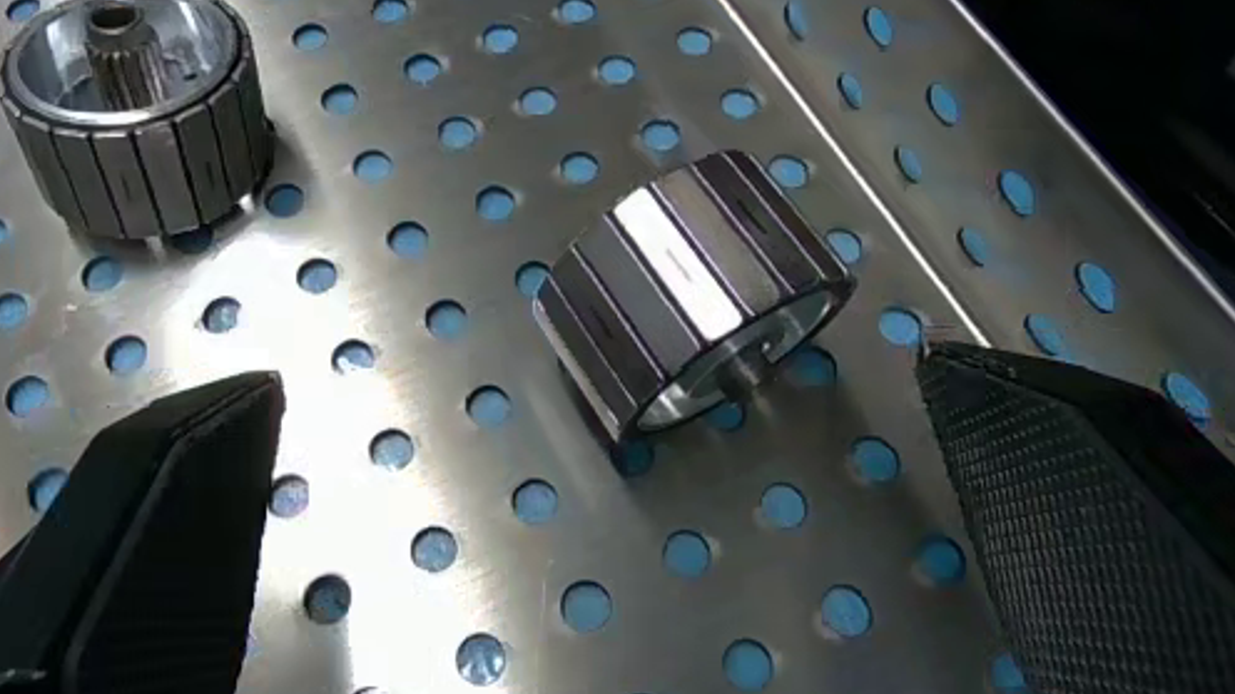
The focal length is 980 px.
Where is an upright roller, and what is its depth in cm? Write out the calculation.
Location: (133, 115)
Edges: (19, 144), (259, 85)
Apparent size = √((259 − 19)² + (144 − 85)²) = 247 px
Physical size ≈ 3.5 cm
Distance from the camera = focal length × physical size / apparent size = 980 × 3.5 / 247 = 13.9 cm
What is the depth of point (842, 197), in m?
0.165
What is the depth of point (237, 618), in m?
0.087
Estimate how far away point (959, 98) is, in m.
0.143
